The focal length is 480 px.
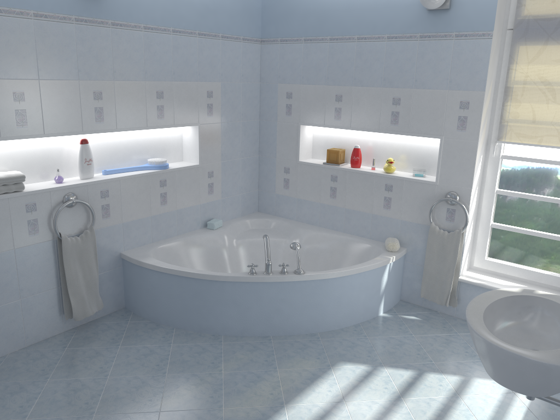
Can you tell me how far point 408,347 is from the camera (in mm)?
3245

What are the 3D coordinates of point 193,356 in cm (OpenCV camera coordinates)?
(-55, 93, 307)

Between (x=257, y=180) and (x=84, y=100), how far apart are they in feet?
6.22

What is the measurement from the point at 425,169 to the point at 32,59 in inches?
110

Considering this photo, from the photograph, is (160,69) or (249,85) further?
(249,85)

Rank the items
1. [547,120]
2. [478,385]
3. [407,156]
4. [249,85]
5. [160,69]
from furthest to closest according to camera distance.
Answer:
1. [249,85]
2. [407,156]
3. [160,69]
4. [547,120]
5. [478,385]

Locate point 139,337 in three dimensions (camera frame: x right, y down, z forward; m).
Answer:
(-0.95, 0.86, 3.28)

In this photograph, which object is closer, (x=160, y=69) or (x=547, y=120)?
(x=547, y=120)

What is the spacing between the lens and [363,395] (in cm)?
274

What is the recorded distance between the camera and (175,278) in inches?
130

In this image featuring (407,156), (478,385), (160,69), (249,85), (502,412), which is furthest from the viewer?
(249,85)

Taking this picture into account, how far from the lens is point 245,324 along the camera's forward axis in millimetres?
3302

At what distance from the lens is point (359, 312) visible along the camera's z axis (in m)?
3.52

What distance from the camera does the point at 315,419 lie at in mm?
2538

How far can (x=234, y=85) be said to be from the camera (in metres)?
4.17

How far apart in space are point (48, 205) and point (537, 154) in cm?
325

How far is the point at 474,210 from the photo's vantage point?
3.58m

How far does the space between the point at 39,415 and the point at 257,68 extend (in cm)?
316

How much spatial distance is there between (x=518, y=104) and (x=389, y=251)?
1369 millimetres

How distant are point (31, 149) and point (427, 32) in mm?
2783

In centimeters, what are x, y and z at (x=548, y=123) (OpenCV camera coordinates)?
(178, -57, 320)

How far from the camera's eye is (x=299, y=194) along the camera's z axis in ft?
14.4
